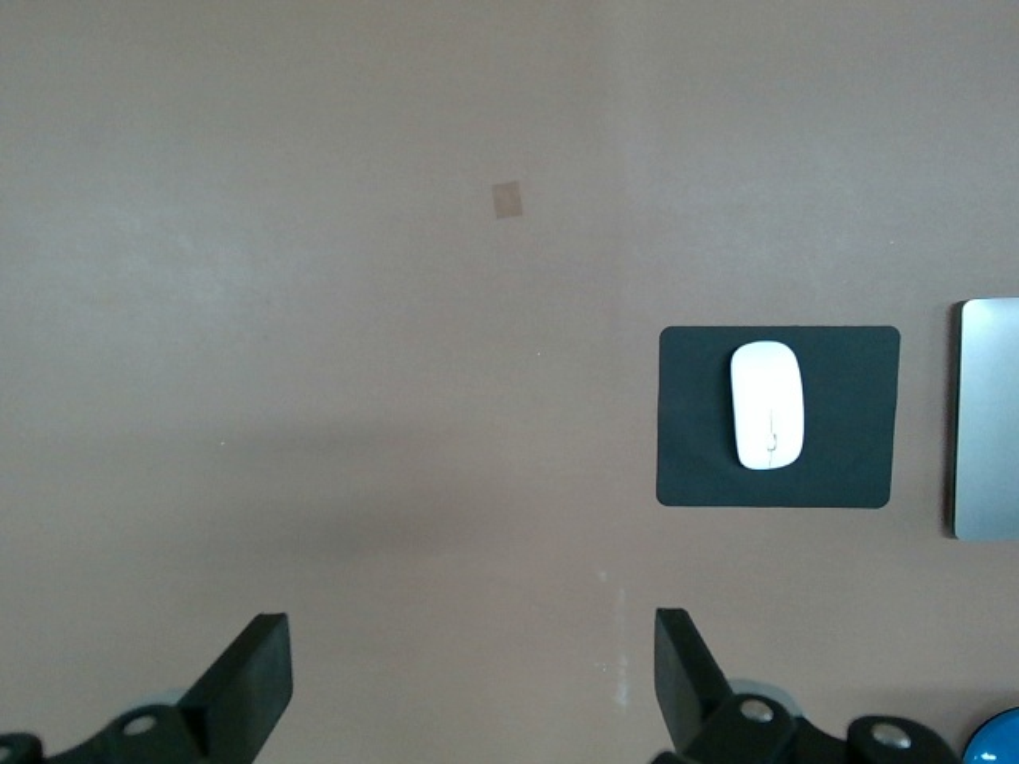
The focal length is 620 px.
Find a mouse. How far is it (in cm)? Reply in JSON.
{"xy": [761, 366], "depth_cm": 52.7}
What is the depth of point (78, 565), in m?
0.60
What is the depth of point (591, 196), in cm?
53.3
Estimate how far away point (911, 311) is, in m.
0.53
